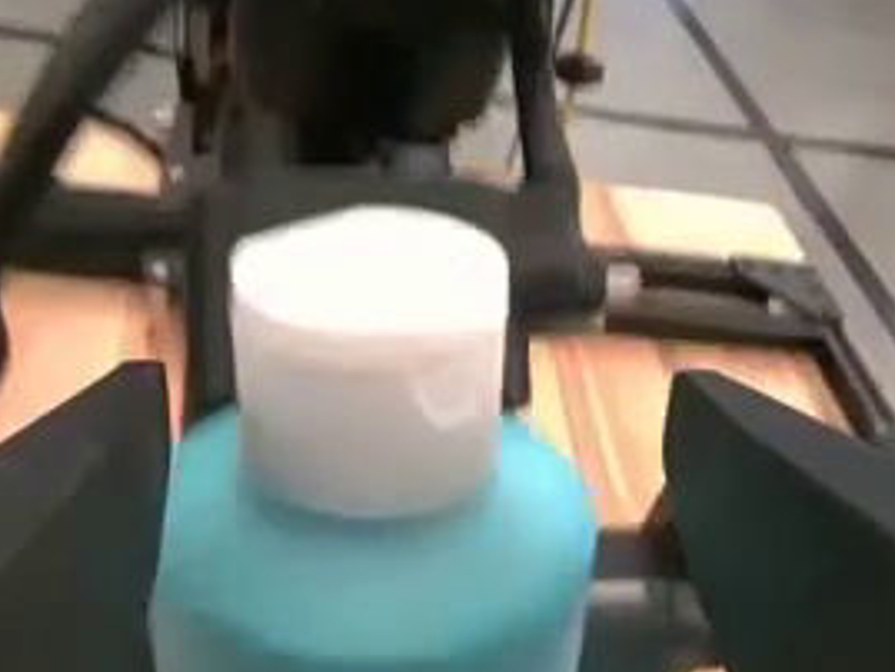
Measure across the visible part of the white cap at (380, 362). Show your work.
True size ~ 2.8 cm
Edge pixels: (234, 362), (504, 362)
Size in pixels = 504 - 234 = 270 px
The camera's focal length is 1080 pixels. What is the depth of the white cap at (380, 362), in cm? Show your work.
Distance = focal length * true size / size in pixels = 1080 * 2.8 / 270 = 11.2 cm
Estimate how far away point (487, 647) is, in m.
0.112
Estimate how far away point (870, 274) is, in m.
2.421
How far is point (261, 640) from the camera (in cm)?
11.2
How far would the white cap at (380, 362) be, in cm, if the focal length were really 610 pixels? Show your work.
Distance = focal length * true size / size in pixels = 610 * 2.8 / 270 = 6.3 cm
